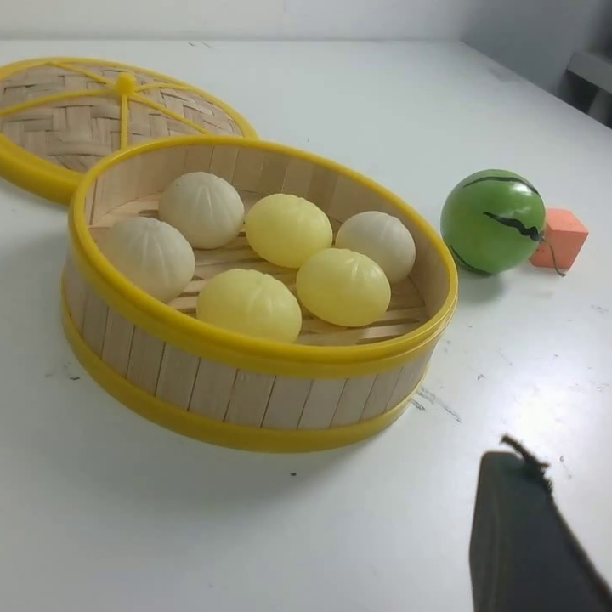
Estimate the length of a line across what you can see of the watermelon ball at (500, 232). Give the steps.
True span: about 7.3 cm
Edge pixels: (467, 177), (519, 263)
Span in the image = sqrt((519 - 467)^2 + (263 - 177)^2) = 100 px
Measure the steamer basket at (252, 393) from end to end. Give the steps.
True span: about 19.1 cm
Edge pixels: (71, 240), (431, 351)
Span in the image = sqrt((431 - 71)^2 + (351 - 240)^2) = 377 px
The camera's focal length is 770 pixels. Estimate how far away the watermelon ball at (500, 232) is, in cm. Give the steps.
Depth = focal length * true span / span in the image = 770 * 7.3 / 100 = 56.2 cm
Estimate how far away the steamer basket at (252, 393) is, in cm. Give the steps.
Depth = focal length * true span / span in the image = 770 * 19.1 / 377 = 39.0 cm
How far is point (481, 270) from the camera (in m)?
0.57
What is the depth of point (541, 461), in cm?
43.7
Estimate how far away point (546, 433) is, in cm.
45.7
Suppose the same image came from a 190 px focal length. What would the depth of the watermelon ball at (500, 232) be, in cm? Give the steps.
Depth = focal length * true span / span in the image = 190 * 7.3 / 100 = 13.9 cm
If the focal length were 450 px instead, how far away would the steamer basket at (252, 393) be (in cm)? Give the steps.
Depth = focal length * true span / span in the image = 450 * 19.1 / 377 = 22.8 cm
